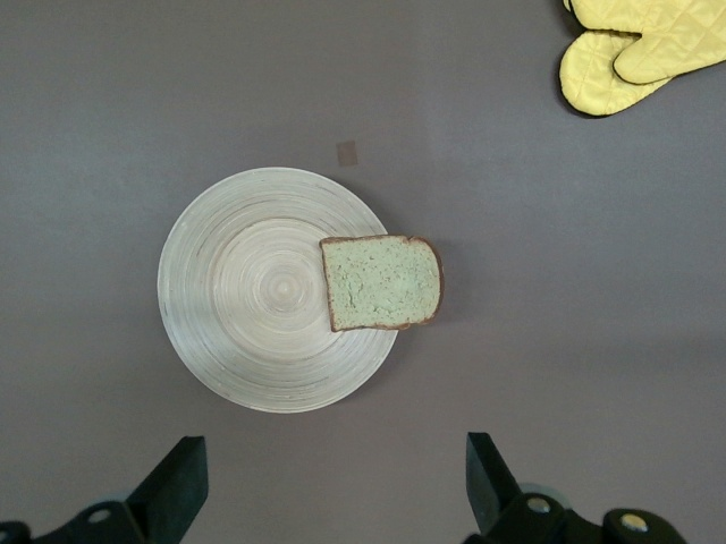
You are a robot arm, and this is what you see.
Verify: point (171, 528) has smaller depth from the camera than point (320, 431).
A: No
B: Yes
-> B
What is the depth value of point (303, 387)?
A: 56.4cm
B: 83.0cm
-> A
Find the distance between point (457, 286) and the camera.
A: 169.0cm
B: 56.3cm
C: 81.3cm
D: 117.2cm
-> B
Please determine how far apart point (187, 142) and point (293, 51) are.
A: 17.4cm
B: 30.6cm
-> A
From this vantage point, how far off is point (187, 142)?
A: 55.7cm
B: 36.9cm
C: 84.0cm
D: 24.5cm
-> A
